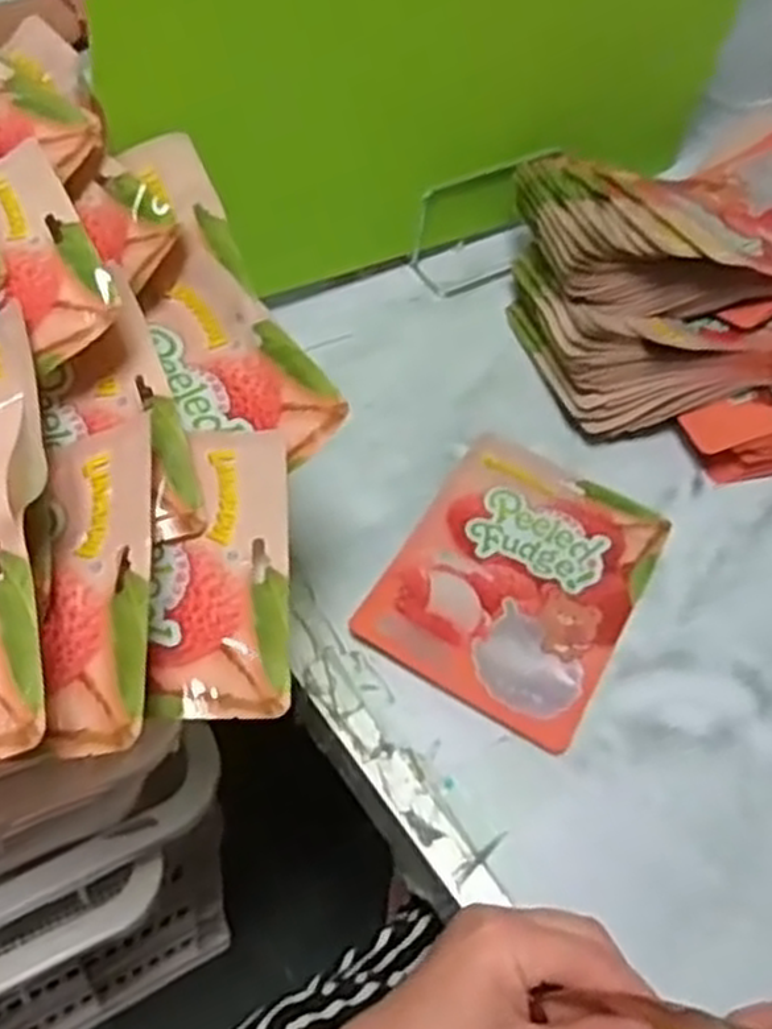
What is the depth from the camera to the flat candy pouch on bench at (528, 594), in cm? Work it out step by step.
Edges: (565, 470), (451, 695)
Physical span across the line of sight ~ 17.4 cm
Span in pixels = sqrt((565 - 451)**2 + (695 - 470)**2) = 252 px
Focal length ~ 990 px
Depth = focal length * physical span / span in pixels = 990 * 17.4 / 252 = 68.4 cm
